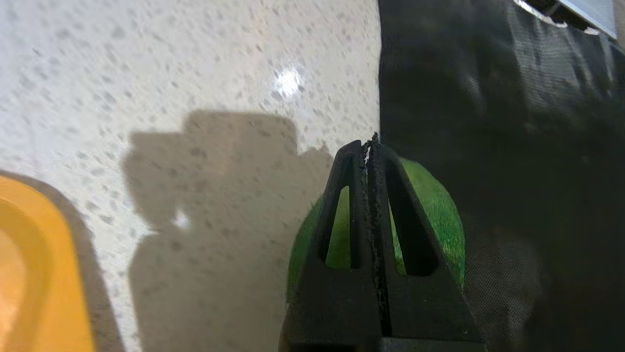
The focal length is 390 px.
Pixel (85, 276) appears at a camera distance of 13.6 centimeters.
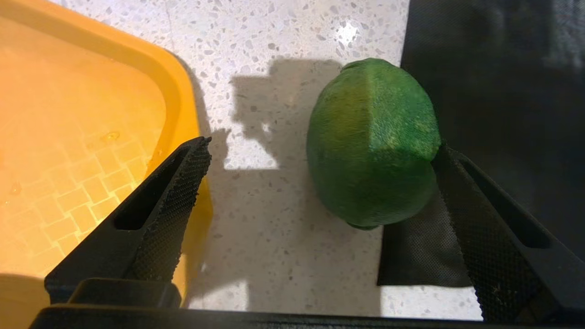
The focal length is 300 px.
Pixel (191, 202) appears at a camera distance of 10.9 centimeters.
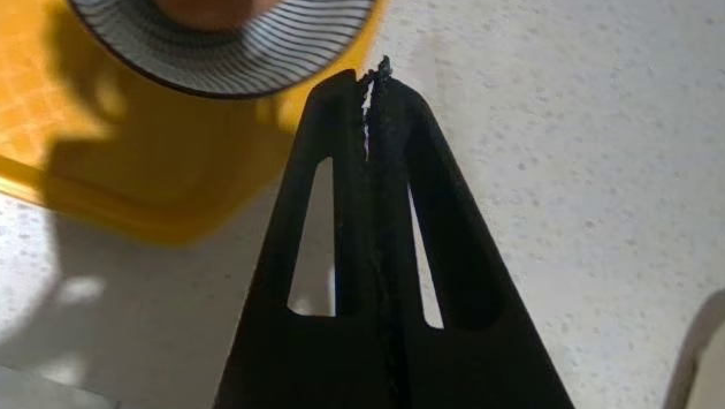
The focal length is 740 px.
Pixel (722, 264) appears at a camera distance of 42.6 centimeters.
